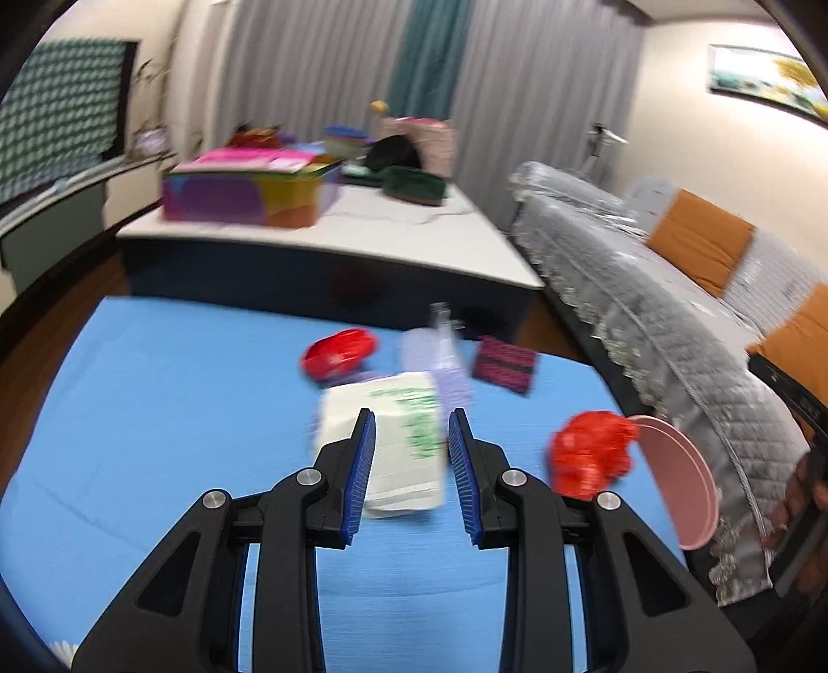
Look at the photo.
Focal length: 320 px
To place the colourful box at 271,188 at the white tissue pack, which direction across the image would it travel, left or right?
right
does moving the dark red patterned packet to the white tissue pack mean bringing it closer to the camera or farther from the camera?
closer
Toward the white tissue pack, does the colourful box at 271,188 need to move up or down in the image?
down
From the camera's view, does the colourful box at 271,188 sit to the right or to the left of the dark red patterned packet?
left
Suppose the fingers open to 0.02 m. Is the dark red patterned packet too wide to slip between them? Answer yes or no.
yes
Benchmarked against the white tissue pack, is the colourful box at 271,188 farther or closer from the viewer's standpoint?
farther
